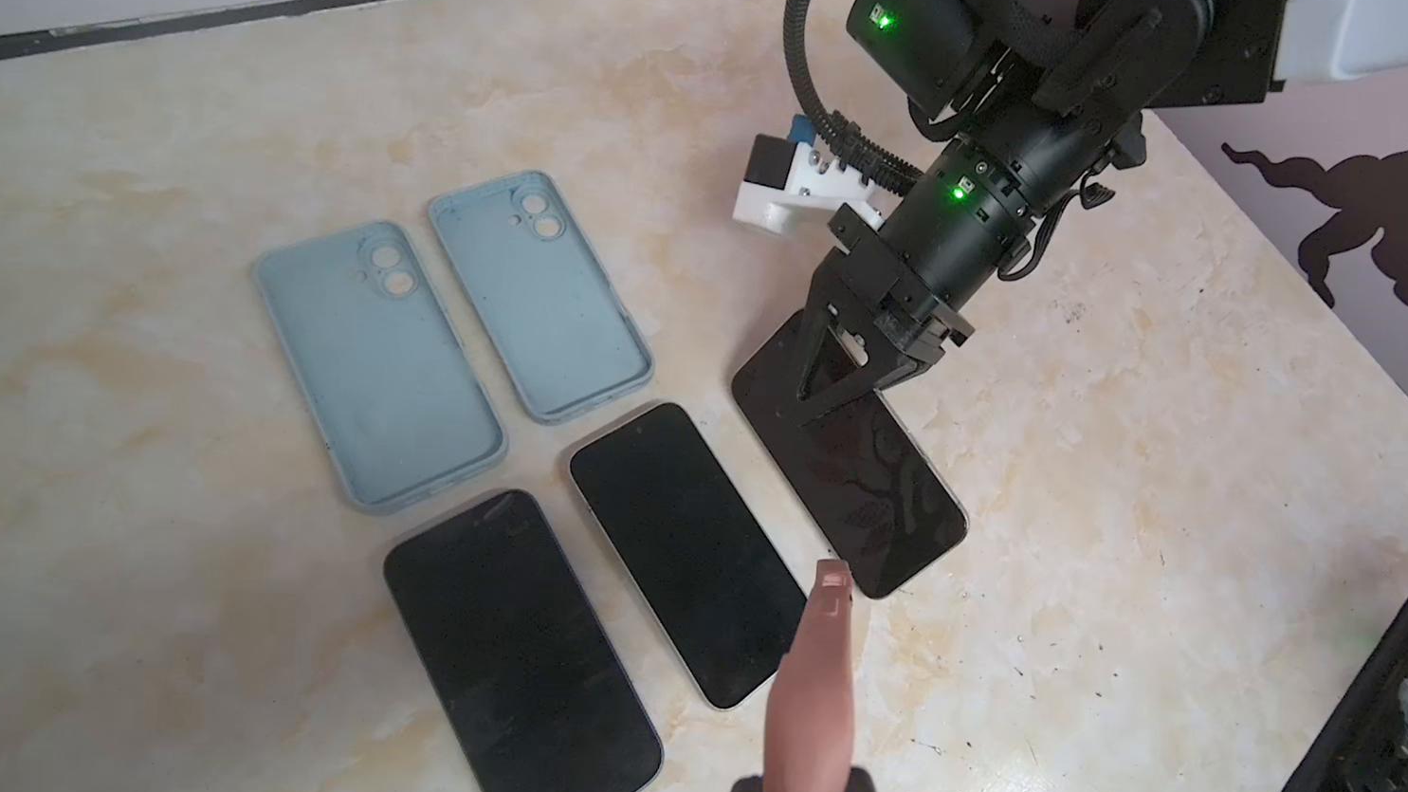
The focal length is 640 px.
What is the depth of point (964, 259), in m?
0.29
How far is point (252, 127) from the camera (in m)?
0.36
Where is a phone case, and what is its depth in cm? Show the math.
Position in the image: (398, 401)
Edges: (321, 238), (438, 490)
Apparent size = sqrt((438 - 321)^2 + (490 - 238)^2) = 278 px
Actual size: about 15.1 cm
Distance = focal length * actual size / apparent size = 640 * 15.1 / 278 = 34.8 cm
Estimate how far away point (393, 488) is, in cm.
30.8
